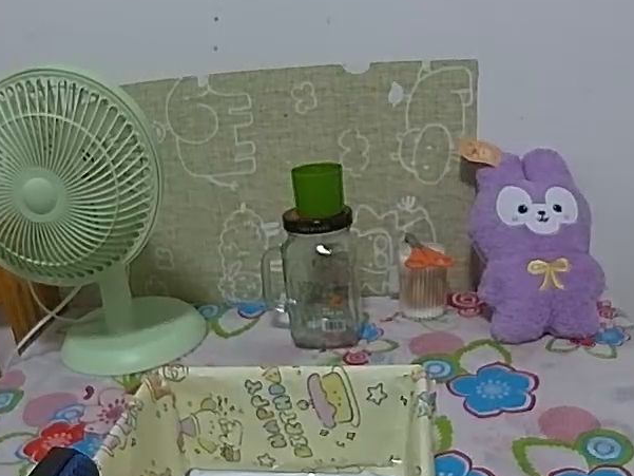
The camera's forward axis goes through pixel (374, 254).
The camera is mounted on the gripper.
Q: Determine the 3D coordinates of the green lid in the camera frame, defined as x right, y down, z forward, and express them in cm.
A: -5.6, -8.6, 63.8
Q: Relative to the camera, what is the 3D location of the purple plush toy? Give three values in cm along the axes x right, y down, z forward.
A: 17.8, 1.3, 65.5
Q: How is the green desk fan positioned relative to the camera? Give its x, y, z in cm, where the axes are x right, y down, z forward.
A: -28.2, -9.5, 53.0
